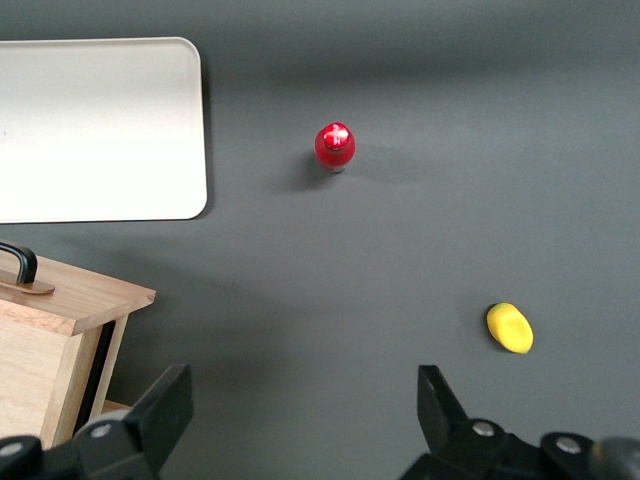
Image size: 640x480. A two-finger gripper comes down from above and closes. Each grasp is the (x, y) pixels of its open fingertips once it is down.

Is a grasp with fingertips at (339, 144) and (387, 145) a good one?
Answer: No

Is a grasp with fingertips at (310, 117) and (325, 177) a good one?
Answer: No

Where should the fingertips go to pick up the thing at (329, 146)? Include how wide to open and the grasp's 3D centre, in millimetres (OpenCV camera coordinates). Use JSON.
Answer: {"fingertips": [[308, 139], [361, 153]], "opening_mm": 73, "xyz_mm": [14, -126, 514]}

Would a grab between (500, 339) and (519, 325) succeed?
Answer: No

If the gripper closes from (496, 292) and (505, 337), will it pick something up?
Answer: No

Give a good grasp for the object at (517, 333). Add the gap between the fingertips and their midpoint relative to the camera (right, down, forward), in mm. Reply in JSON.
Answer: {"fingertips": [[479, 338], [530, 311]], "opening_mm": 90, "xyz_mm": [283, 133, 602]}

